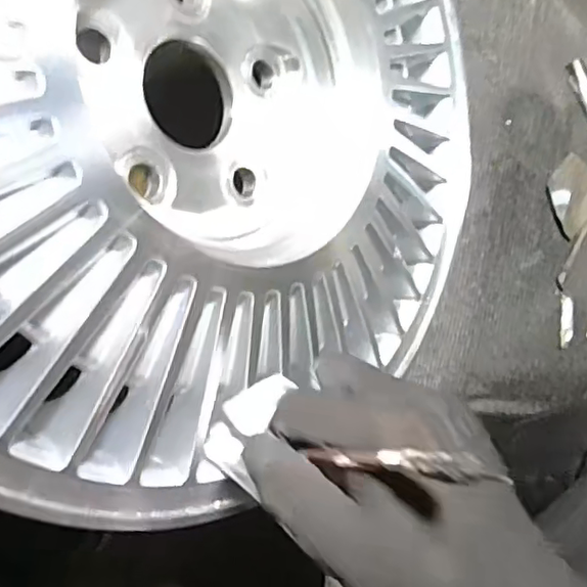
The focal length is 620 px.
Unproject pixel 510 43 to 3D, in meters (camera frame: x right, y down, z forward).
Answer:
(0.216, -0.248, 0.615)

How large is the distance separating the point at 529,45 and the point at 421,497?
53.9 centimetres

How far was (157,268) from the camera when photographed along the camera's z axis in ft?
0.868

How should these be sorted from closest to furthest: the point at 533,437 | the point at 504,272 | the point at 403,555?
the point at 403,555 → the point at 533,437 → the point at 504,272

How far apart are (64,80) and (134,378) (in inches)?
5.10

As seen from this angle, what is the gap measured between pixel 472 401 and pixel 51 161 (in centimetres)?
51.1

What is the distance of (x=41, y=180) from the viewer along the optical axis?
236mm

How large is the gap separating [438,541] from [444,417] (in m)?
0.049

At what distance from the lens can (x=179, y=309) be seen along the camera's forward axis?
10.90 inches

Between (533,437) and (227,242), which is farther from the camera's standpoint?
(533,437)

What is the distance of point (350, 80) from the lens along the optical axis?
0.364 metres

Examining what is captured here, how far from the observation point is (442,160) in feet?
1.469

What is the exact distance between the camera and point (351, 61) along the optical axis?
1.184 feet

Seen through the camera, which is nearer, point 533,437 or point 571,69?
point 533,437

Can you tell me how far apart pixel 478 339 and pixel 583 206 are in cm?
16.9

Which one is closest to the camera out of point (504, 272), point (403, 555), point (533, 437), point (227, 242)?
point (403, 555)

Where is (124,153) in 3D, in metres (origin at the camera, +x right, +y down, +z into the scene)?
(-0.083, -0.069, 0.307)

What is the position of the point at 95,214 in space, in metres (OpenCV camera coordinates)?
(-0.078, -0.031, 0.246)

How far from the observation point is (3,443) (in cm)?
23.5

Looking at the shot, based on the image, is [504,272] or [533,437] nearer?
[533,437]

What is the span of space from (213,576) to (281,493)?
59.7 centimetres

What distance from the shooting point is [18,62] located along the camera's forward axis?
22.4 centimetres

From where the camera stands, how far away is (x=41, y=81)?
22.8 cm
